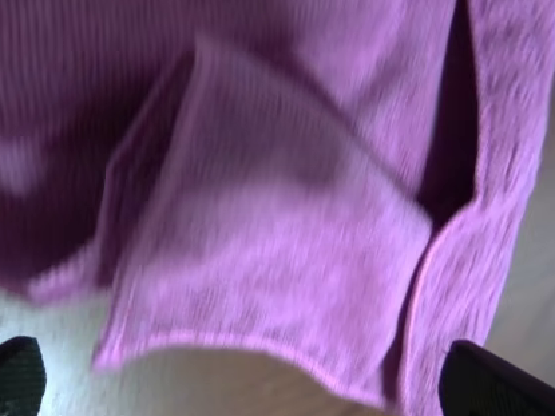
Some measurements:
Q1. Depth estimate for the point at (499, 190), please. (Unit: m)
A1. The point at (499, 190) sits about 0.189 meters away.

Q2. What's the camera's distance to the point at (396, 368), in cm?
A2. The camera is 20.6 centimeters from the point at (396, 368).

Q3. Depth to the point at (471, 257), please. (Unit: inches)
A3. About 7.9 inches.

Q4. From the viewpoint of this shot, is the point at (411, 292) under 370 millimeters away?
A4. Yes.

